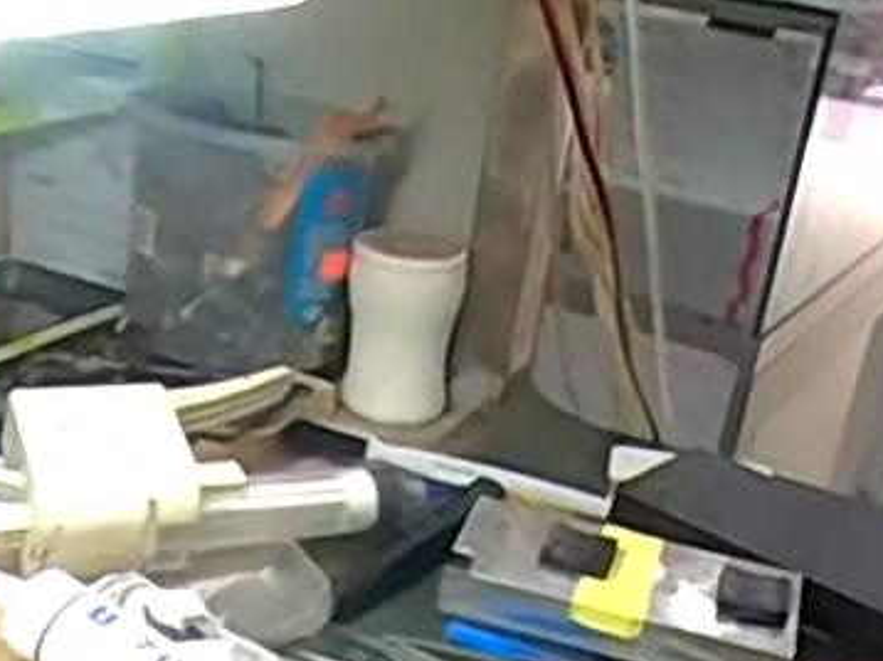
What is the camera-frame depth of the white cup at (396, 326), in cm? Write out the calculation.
Edges: (413, 230), (382, 423)
True size across the view ≈ 9.4 cm
Size in the image = √((413 − 382)² + (423 − 230)²) = 195 px
Focal length ≈ 1490 px
Depth = focal length × true size / size in the image = 1490 × 9.4 / 195 = 71.8 cm
